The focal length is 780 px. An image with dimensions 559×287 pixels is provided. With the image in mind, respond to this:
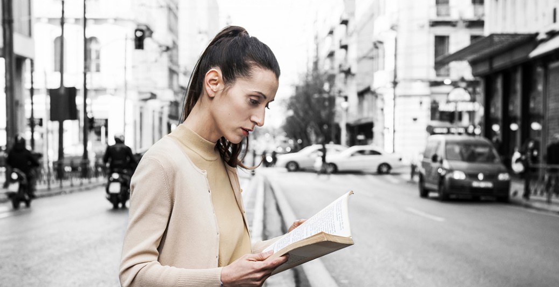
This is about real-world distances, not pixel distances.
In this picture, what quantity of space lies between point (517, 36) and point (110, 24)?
29.9 metres

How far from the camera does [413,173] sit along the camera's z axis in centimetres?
3400

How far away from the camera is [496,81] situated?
1438 inches

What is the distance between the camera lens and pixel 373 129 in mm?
64075

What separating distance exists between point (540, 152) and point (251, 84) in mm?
29176

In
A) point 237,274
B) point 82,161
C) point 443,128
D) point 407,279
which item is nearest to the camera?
point 237,274

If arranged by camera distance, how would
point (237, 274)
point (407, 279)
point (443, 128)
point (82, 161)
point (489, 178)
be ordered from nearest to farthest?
point (237, 274) < point (407, 279) < point (489, 178) < point (82, 161) < point (443, 128)

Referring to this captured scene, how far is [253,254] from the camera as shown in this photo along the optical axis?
6.91ft

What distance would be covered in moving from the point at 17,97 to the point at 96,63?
17022 millimetres

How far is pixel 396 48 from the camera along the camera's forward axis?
52.8 meters

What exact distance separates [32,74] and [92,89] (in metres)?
13.7

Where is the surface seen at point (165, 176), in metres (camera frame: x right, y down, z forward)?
(-0.32, 0.09, 2.20)

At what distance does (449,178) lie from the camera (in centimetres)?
2020

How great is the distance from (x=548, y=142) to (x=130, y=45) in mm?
31269

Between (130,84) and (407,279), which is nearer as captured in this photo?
(407,279)

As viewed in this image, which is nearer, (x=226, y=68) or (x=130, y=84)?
(x=226, y=68)

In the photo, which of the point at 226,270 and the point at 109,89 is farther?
the point at 109,89

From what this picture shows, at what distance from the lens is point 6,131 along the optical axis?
77.7 feet

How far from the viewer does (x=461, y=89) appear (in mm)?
31097

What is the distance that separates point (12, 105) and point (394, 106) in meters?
32.7

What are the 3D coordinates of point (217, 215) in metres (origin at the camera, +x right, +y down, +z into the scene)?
(-0.19, 0.22, 2.37)

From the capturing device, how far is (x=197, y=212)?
2.26 m

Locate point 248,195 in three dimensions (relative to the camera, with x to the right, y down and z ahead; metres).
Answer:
(-0.81, 1.34, 20.25)
